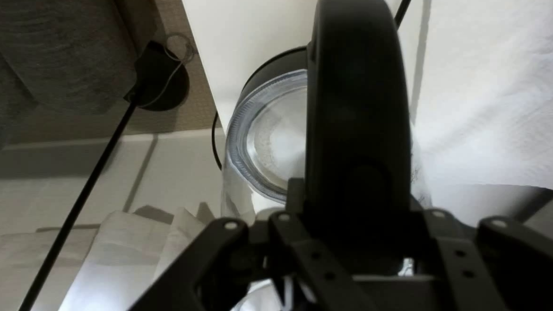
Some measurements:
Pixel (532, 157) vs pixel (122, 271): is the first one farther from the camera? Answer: no
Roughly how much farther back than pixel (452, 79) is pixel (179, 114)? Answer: 1.295 m
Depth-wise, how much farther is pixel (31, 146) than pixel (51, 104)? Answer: 0.973 m
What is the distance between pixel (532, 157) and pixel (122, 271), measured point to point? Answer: 0.906 m
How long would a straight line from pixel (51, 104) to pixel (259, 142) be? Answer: 0.777 m
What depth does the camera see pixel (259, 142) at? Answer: 0.207 m
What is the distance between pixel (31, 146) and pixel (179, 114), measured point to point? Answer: 0.828 m
